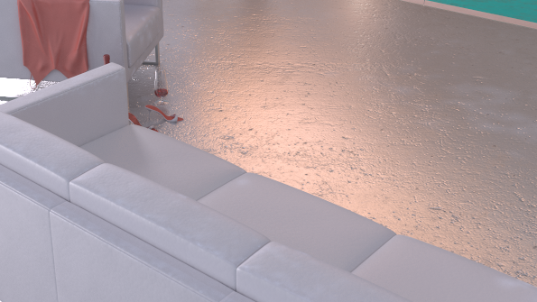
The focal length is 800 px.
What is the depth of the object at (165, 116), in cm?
485.9
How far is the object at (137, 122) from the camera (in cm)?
472.6
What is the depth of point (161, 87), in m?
5.012
